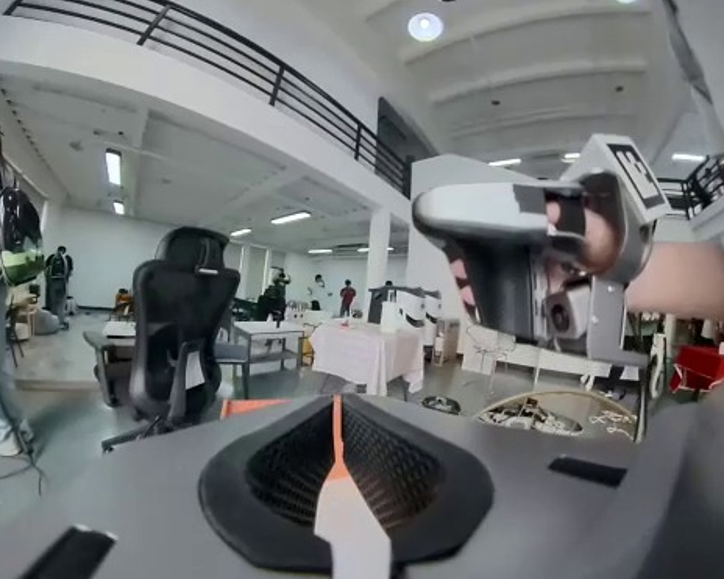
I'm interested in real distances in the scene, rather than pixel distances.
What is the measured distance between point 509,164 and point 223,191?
6.52 m

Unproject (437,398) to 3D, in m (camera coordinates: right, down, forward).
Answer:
(0.612, 0.869, 1.764)

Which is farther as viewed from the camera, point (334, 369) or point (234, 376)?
point (234, 376)

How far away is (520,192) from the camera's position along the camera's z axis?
4.74 inches

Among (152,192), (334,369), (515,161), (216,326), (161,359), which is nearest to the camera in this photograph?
(161,359)

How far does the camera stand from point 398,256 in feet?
18.31

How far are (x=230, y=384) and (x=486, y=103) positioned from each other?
6580 mm

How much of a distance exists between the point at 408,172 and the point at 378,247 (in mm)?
1752

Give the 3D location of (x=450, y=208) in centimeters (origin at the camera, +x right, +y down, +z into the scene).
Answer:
(5.4, -4.9, 13.5)

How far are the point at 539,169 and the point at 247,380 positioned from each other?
7201mm

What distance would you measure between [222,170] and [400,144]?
3702 millimetres

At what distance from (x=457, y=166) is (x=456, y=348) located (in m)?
2.93

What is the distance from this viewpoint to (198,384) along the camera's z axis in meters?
0.84

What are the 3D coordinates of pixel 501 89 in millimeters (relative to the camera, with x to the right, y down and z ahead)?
(2903, -3962, 3542)

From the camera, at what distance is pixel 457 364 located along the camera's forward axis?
3264 mm

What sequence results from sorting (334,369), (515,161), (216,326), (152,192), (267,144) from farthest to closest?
(515,161) > (152,192) > (267,144) > (334,369) > (216,326)

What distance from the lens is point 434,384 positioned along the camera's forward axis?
2419 mm

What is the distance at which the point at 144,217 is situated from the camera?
3606 millimetres

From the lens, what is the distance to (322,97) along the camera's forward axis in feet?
8.36

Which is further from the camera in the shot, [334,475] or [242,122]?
[242,122]

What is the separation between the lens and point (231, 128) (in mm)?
1658

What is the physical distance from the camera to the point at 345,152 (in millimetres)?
2970

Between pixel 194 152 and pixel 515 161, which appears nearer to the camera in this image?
pixel 194 152
